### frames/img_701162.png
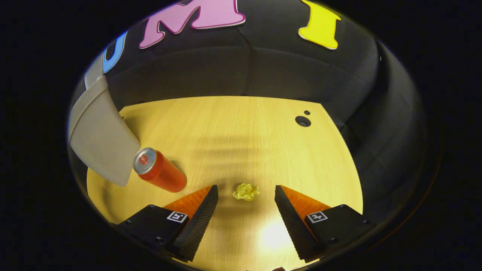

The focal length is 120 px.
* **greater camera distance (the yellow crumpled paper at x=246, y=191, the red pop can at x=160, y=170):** The yellow crumpled paper.
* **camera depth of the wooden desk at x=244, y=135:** 305 millimetres.
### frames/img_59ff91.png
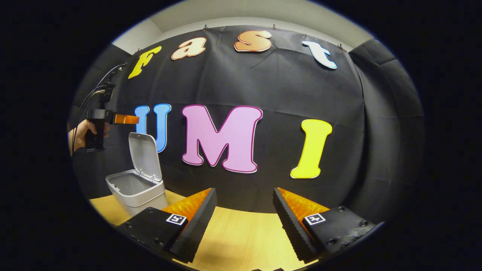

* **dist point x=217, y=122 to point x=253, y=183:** 330 millimetres.
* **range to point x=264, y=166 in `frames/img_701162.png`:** 245 millimetres.
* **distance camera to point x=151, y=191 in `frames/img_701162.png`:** 186 millimetres.
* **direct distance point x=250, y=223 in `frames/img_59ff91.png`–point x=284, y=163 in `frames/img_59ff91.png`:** 383 millimetres.
